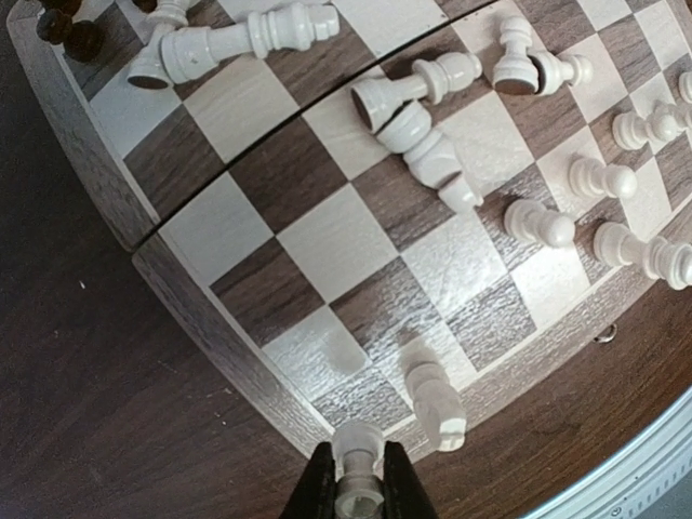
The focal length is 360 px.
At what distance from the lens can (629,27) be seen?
10.4 cm

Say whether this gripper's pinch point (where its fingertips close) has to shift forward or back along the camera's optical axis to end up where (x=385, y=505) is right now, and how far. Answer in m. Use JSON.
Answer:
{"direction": "back", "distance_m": 0.021}

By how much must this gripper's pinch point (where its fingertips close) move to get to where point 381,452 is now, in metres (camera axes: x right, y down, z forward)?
(0.006, 0.000, 0.004)

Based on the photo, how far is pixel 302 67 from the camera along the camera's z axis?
0.106 metres

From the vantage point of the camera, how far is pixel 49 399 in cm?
16.0

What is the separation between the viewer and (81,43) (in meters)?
0.089

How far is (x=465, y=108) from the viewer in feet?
0.368

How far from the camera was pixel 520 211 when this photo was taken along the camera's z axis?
0.114 metres

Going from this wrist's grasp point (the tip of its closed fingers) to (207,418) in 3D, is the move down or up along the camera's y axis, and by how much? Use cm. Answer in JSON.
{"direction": "down", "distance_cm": 2.3}

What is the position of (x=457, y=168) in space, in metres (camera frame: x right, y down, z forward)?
(0.031, -0.030, 0.104)

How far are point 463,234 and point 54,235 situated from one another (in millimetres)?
188

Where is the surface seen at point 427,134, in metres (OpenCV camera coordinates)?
(0.021, -0.040, 0.101)

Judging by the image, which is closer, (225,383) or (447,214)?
(447,214)

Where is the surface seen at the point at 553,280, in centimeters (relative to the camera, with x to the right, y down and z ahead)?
(7.8, 0.4, 13.0)

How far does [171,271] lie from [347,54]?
97 millimetres

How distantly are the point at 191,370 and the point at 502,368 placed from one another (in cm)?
14.0

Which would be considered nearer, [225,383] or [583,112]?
[583,112]

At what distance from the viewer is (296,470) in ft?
0.577

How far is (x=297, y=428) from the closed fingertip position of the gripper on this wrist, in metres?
0.054

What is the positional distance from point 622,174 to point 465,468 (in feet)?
0.564

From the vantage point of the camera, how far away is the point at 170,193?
113 mm

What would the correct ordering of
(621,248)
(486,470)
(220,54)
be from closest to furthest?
(220,54), (621,248), (486,470)

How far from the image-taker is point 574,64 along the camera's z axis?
3.89 inches

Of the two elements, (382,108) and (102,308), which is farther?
(102,308)

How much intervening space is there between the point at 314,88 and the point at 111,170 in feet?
0.259

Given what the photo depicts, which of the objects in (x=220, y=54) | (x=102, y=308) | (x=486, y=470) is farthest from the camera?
(x=486, y=470)

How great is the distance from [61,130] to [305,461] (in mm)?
193
